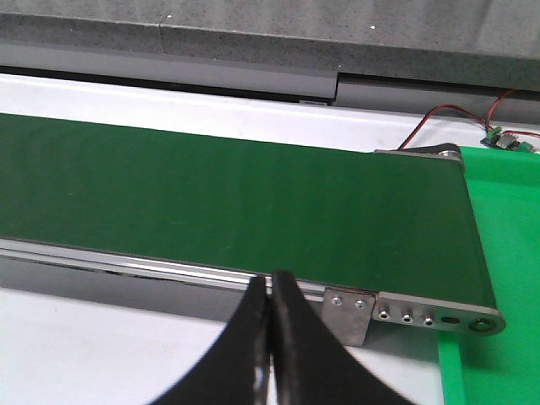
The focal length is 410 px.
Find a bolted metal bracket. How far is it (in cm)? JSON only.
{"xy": [348, 308], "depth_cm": 28.9}
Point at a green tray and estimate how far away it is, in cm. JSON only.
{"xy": [495, 370], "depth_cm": 30.1}
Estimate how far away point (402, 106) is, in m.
0.52
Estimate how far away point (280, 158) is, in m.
0.37
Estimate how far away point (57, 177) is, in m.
0.36
